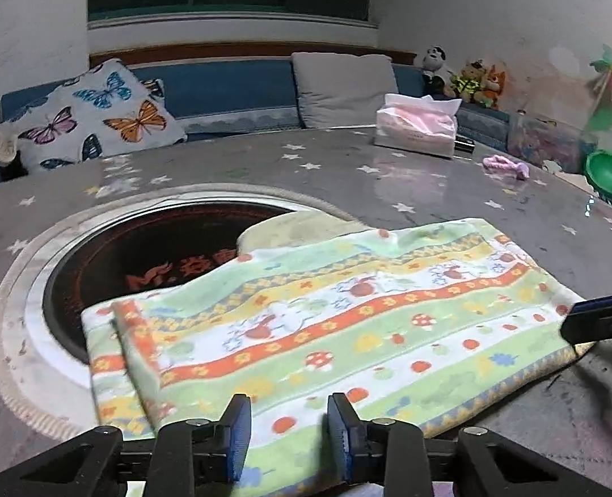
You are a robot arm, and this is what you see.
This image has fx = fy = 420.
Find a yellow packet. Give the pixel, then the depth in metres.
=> There isn't a yellow packet in this view.
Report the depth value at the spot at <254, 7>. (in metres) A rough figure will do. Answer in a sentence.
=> That's 2.46 metres.
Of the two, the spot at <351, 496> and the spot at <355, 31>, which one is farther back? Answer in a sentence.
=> I'd go with the spot at <355, 31>.
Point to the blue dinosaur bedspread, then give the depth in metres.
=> This photo doesn't show any blue dinosaur bedspread.
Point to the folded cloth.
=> <342, 324>
